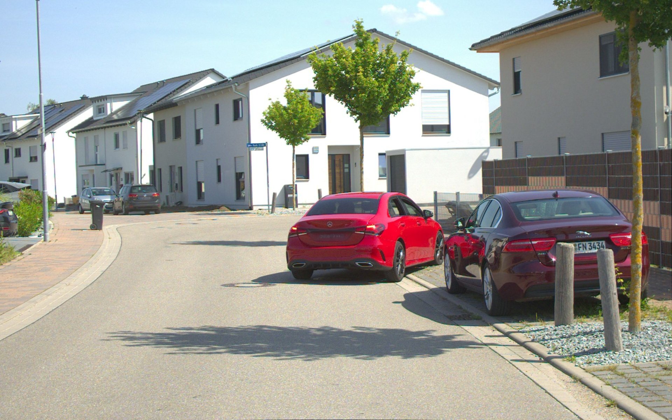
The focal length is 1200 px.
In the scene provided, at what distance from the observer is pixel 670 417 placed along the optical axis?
26.0ft

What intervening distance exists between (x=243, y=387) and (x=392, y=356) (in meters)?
2.12

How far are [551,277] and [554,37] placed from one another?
25.1 metres

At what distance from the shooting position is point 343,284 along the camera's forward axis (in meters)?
18.7

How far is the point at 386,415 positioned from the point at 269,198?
4868cm

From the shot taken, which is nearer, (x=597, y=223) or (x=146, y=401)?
(x=146, y=401)

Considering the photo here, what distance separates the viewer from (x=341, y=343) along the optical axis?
11.8 meters

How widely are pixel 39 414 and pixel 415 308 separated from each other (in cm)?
772

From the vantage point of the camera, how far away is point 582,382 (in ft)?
30.6

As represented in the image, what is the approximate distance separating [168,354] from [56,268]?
1088 cm

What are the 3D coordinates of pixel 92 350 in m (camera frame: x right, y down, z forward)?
(-2.27, 1.35, 11.26)

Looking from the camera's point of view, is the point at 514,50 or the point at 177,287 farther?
the point at 514,50

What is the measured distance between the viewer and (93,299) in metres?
16.2

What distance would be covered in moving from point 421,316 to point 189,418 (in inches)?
266

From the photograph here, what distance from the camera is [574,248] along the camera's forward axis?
1237cm

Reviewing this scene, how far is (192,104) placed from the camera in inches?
2676

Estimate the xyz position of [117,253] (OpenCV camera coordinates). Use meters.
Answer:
(-4.63, 1.02, 25.65)

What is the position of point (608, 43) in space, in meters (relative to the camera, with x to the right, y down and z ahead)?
(7.70, -4.51, 33.57)

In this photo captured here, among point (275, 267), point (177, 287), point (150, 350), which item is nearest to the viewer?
point (150, 350)

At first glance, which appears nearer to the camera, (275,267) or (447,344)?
(447,344)

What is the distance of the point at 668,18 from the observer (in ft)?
34.8

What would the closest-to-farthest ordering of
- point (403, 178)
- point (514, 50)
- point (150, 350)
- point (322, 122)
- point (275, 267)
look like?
point (150, 350) < point (275, 267) < point (514, 50) < point (322, 122) < point (403, 178)

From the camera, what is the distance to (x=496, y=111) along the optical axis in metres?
61.1
